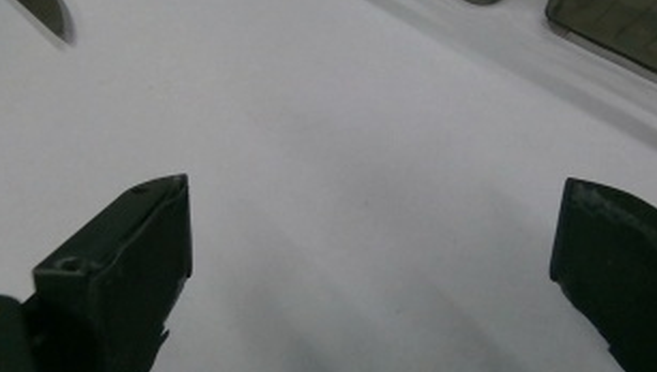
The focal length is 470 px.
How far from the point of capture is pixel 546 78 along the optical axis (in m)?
0.172

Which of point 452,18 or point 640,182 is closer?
point 640,182

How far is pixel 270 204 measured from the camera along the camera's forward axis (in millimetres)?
149

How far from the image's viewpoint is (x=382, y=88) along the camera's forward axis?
0.175 m

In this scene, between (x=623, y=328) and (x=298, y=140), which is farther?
(x=298, y=140)

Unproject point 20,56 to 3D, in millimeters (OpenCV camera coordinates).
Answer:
(-138, -58, 203)

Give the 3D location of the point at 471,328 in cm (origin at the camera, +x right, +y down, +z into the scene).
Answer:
(3.7, 3.7, 12.2)

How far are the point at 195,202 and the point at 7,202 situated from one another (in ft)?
0.219

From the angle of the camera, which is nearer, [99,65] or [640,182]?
[640,182]

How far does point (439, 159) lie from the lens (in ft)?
0.505

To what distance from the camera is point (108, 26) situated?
212 millimetres

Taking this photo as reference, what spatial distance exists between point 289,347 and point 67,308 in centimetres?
7.1

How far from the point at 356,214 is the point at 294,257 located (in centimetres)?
2.3

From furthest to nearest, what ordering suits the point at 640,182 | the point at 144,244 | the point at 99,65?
the point at 99,65
the point at 640,182
the point at 144,244

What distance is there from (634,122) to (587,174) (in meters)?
0.030

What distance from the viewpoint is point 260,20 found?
205 mm

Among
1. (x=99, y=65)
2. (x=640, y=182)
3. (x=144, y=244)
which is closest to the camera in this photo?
(x=144, y=244)

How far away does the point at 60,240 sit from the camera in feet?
0.481

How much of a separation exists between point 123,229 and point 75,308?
0.014m

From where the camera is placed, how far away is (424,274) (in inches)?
5.17

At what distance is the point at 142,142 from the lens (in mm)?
169

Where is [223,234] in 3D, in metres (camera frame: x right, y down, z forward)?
(-0.032, 0.015, 0.144)

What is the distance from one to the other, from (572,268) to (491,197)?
0.054 meters
